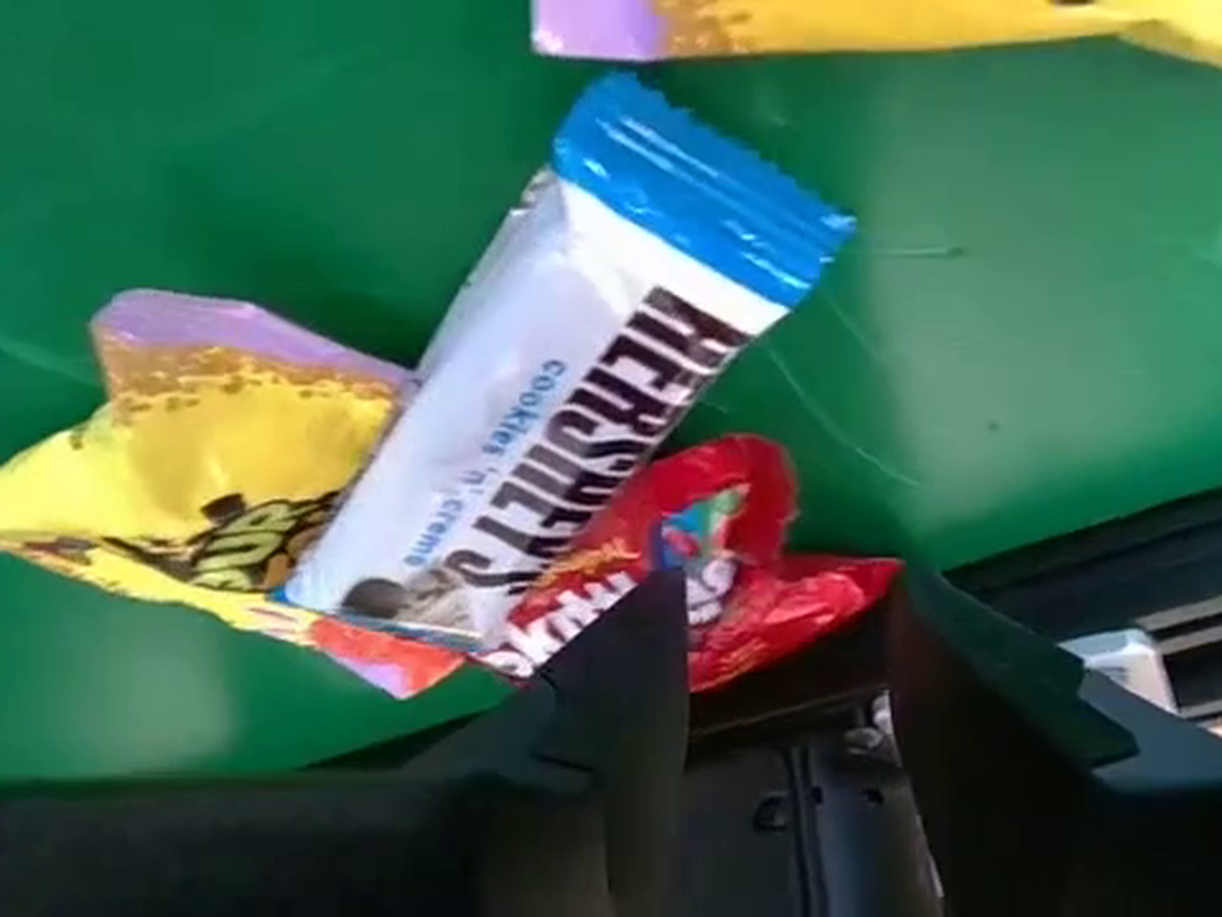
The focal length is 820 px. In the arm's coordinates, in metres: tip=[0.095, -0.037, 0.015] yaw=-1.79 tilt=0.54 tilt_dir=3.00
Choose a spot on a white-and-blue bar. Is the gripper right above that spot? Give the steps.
White-and-blue bar: at (566, 357)
Where the gripper would land: (781, 482)
Error right in the picture ≈ -0.027 m
Error up in the picture ≈ 0.033 m
Picture right, in the arm's axes = (cos(yaw), sin(yaw)) = (cos(-1.79), sin(-1.79)) = (-0.217, -0.976)
Picture up, in the arm's axes = (-sin(yaw), cos(yaw)) = (0.976, -0.217)
Move = error right × picture right + error up × picture up = -0.027 × (-0.217, -0.976) + 0.033 × (0.976, -0.217) = (0.038, 0.019) m
Goal = tip + move = (0.095, -0.037) + (0.038, 0.019) = (0.133, -0.018) m
Distance to move = √(0.038² + 0.019²) = 0.042 m
Lined up (within 0.02 m)? 0.042 ≥ 0.02, so no
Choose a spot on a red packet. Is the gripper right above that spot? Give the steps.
Red packet: at (729, 561)
Where the gripper would land: (781, 482)
Error right in the picture ≈ -0.008 m
Error up in the picture ≈ -0.013 m
Picture right, in the arm's axes = (cos(yaw), sin(yaw)) = (cos(-1.79), sin(-1.79)) = (-0.217, -0.976)
Picture up, in the arm's axes = (-sin(yaw), cos(yaw)) = (0.976, -0.217)
Move = error right × picture right + error up × picture up = -0.008 × (-0.217, -0.976) + (-0.013) × (0.976, -0.217) = (-0.011, 0.011) m
Goal = tip + move = (0.095, -0.037) + (-0.011, 0.011) = (0.084, -0.026) m
Distance to move = √((-0.011)² + 0.011²) = 0.016 m
Lined up (within 0.02 m)? 0.016 < 0.02, so yes
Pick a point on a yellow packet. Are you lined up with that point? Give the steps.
Yellow packet: at (197, 472)
Where the gripper would land: (781, 482)
Error right in the picture ≈ -0.073 m
Error up in the picture ≈ 0.019 m
Picture right, in the arm's axes = (cos(yaw), sin(yaw)) = (cos(-1.79), sin(-1.79)) = (-0.217, -0.976)
Picture up, in the arm's axes = (-sin(yaw), cos(yaw)) = (0.976, -0.217)
Move = error right × picture right + error up × picture up = -0.073 × (-0.217, -0.976) + 0.019 × (0.976, -0.217) = (0.034, 0.067) m
Goal = tip + move = (0.095, -0.037) + (0.034, 0.067) = (0.129, 0.030) m
Distance to move = √(0.034² + 0.067²) = 0.075 m
Lined up (within 0.02 m)? 0.075 ≥ 0.02, so no
